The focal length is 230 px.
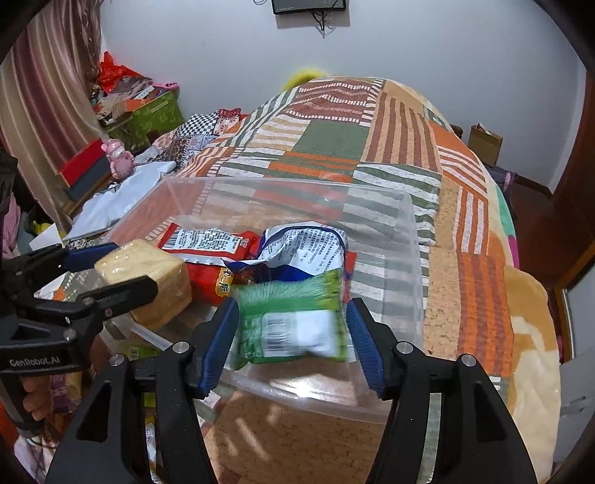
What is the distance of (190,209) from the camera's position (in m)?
0.26

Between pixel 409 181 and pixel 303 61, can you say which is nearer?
pixel 409 181

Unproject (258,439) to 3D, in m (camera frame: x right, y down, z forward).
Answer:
(-0.022, 0.130, 0.114)

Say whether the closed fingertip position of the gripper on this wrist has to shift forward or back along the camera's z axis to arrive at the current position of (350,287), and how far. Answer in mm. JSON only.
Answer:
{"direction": "forward", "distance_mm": 66}

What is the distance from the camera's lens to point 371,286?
19.4cm

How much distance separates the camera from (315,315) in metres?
0.12

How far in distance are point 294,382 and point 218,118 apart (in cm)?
98.2

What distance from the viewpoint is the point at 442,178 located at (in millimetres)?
261

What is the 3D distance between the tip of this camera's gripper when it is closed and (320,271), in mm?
39

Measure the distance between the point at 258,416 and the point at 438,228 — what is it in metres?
0.28

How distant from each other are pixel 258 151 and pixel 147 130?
1.31 metres

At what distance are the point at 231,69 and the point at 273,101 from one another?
1104mm

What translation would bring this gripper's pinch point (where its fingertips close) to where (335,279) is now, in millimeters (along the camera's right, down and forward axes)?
(25, -18, 0)

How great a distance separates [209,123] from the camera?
828mm

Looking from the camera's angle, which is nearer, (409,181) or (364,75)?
(409,181)

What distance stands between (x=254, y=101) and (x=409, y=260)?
1.58m

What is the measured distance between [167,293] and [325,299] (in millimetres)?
107

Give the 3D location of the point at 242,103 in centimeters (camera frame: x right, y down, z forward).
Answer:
(-33.3, -98.8, 133.9)

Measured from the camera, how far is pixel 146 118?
3.610ft

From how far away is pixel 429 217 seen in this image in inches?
9.83

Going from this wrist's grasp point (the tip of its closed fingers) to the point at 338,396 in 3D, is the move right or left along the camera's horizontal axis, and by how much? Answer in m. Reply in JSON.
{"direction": "right", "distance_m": 0.031}

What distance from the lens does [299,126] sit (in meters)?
0.38

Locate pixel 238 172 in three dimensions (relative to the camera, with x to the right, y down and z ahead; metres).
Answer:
(-0.077, -0.111, 0.324)

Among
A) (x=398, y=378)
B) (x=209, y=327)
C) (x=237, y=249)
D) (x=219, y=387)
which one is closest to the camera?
(x=398, y=378)

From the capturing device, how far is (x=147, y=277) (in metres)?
0.12

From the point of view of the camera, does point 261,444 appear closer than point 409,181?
Yes

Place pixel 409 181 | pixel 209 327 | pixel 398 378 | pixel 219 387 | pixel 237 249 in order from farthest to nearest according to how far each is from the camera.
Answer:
pixel 409 181 → pixel 237 249 → pixel 219 387 → pixel 209 327 → pixel 398 378
